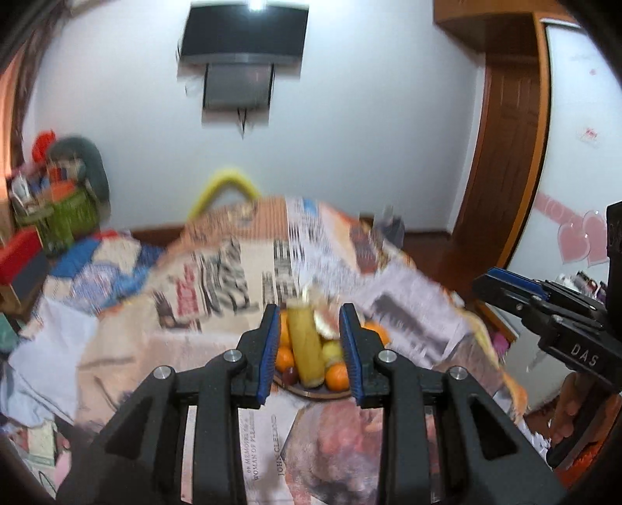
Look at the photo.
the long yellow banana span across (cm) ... 3.7
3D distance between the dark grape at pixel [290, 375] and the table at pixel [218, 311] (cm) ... 17.6
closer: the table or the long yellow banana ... long yellow banana
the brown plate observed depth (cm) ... 25.7
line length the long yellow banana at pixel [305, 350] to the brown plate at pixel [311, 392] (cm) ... 5.7
